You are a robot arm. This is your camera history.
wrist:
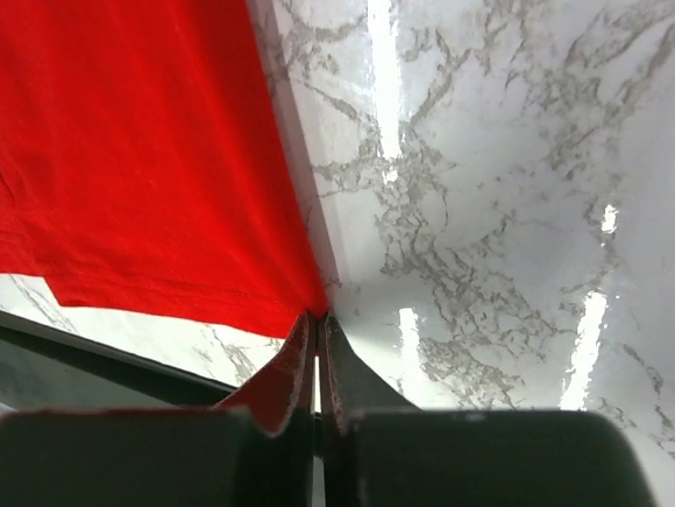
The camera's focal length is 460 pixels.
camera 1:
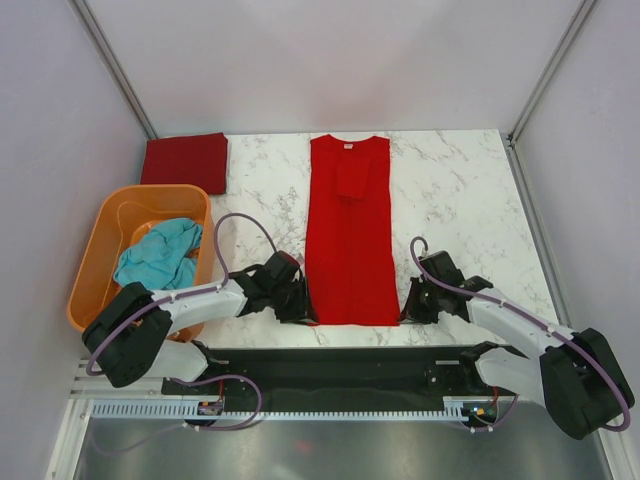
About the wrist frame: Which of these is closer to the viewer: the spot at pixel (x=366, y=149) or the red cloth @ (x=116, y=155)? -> The spot at pixel (x=366, y=149)
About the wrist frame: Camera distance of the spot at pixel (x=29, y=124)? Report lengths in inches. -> ~6.0 inches
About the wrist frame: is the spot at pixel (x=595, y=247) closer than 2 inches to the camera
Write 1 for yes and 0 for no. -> 0
